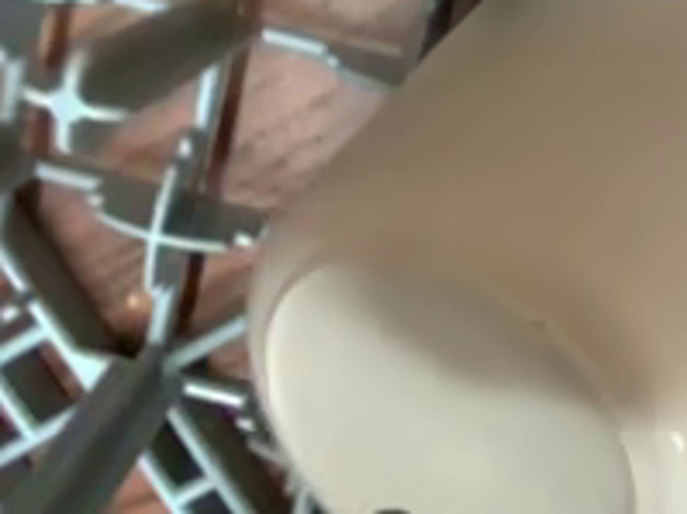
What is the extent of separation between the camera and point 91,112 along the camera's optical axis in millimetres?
135

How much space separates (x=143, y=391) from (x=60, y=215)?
0.142ft

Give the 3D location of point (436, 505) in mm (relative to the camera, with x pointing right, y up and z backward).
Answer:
(10, -26, -119)

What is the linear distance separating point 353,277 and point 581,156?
27 millimetres

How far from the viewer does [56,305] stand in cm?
23.6

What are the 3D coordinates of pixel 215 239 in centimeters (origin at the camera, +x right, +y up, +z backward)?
(-2.3, 0.4, -20.9)

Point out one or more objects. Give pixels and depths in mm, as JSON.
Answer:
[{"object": "smooth cream cylindrical cup", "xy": [626, 239], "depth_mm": 111}]

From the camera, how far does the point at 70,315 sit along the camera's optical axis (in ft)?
0.779

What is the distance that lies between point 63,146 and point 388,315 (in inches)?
5.21

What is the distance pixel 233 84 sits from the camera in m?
0.225

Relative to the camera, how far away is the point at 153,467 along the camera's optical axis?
0.240 metres

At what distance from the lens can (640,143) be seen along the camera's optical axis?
4.58 inches

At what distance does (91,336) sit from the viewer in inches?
9.42

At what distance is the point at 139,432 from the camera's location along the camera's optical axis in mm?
210
